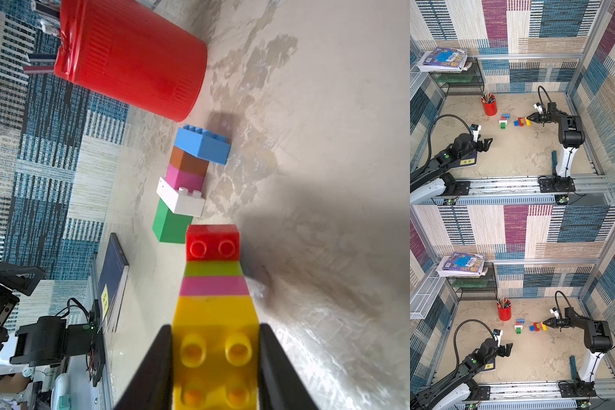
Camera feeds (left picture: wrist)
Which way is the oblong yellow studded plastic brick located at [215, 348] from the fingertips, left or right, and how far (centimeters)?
0.1 cm left

